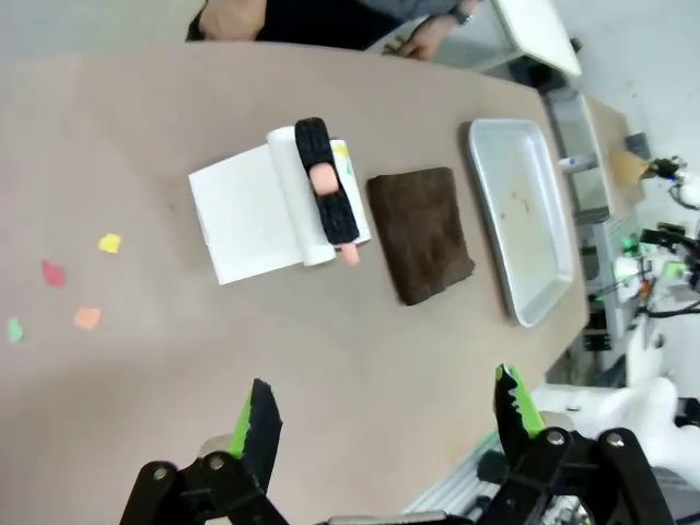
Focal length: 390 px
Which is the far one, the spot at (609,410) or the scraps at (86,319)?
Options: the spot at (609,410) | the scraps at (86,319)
the spot at (609,410)

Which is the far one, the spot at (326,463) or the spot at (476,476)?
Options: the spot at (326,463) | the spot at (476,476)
the spot at (476,476)

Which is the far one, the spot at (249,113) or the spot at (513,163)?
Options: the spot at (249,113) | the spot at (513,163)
the spot at (513,163)

